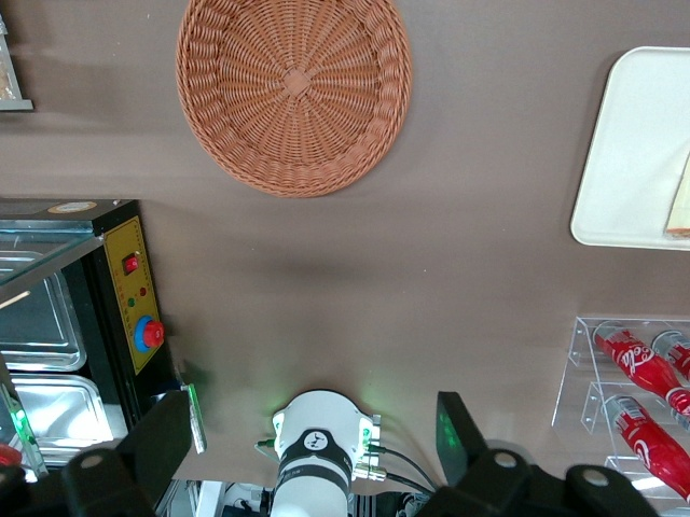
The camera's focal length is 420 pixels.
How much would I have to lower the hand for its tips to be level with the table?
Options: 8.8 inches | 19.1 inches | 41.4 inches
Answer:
19.1 inches
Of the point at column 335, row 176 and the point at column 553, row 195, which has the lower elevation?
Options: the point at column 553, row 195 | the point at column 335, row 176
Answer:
the point at column 553, row 195
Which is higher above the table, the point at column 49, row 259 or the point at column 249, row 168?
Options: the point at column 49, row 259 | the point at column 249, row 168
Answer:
the point at column 49, row 259
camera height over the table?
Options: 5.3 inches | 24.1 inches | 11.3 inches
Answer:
24.1 inches
